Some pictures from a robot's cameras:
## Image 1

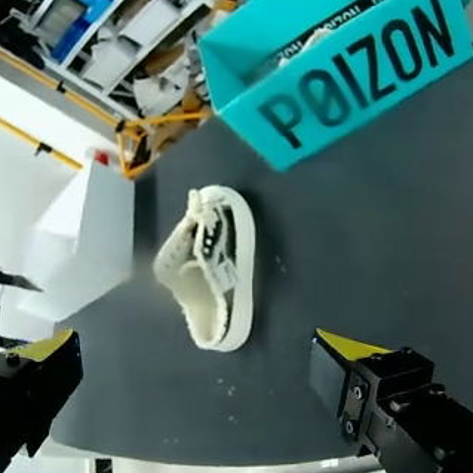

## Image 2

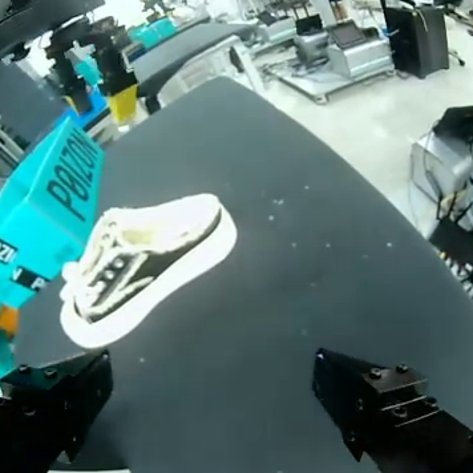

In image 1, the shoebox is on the right.
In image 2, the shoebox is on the left.
